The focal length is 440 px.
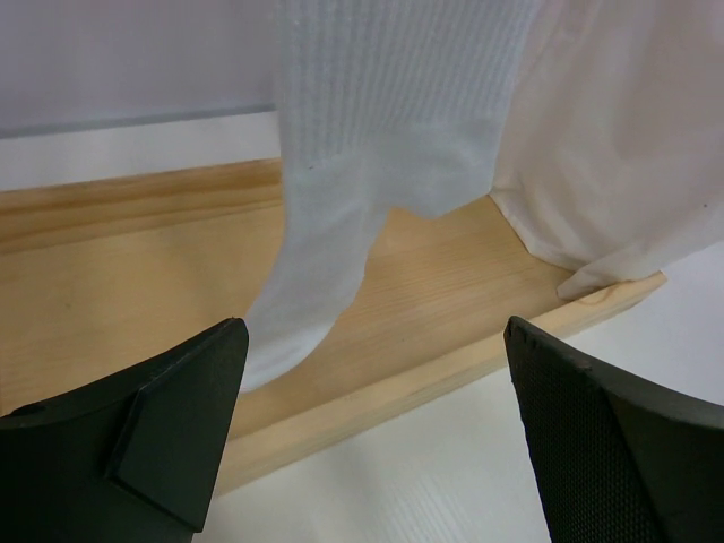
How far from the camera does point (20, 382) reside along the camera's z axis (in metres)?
0.277

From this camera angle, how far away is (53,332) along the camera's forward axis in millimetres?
300

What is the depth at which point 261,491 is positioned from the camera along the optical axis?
27.9cm

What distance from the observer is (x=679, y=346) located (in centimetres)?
44.9

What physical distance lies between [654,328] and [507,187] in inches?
8.36

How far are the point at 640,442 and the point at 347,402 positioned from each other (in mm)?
217

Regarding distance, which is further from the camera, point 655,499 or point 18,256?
point 18,256

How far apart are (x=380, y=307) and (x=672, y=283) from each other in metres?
0.365

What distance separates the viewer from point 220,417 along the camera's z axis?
12.7 centimetres

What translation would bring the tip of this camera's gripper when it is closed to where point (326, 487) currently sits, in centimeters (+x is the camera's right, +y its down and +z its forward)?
(-2.8, 12.3, 14.1)

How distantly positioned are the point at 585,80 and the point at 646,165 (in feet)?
0.295

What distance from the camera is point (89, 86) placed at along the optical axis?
1.383 ft

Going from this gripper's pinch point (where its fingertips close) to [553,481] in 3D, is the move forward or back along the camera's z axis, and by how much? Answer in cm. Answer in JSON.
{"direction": "back", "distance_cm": 4.1}

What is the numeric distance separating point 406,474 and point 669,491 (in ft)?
0.872

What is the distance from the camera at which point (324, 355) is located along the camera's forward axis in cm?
34.3

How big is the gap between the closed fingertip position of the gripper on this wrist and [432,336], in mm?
238

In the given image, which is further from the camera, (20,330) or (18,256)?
(18,256)

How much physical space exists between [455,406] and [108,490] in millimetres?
303

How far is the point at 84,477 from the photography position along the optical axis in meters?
0.069

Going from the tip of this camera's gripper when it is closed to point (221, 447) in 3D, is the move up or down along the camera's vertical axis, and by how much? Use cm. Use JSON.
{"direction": "down", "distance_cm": 3.2}

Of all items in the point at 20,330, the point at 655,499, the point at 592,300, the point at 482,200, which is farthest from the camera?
the point at 482,200

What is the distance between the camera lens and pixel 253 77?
501 mm

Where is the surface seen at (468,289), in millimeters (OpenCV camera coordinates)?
(96, 16, 421)

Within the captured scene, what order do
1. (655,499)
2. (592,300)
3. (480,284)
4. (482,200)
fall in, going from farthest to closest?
(482,200) → (480,284) → (592,300) → (655,499)

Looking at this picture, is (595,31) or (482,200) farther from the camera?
(482,200)

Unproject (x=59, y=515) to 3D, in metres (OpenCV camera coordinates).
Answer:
(-0.047, 0.037, 0.067)

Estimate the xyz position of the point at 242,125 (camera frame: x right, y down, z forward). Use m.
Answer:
(-0.139, -0.163, 0.488)
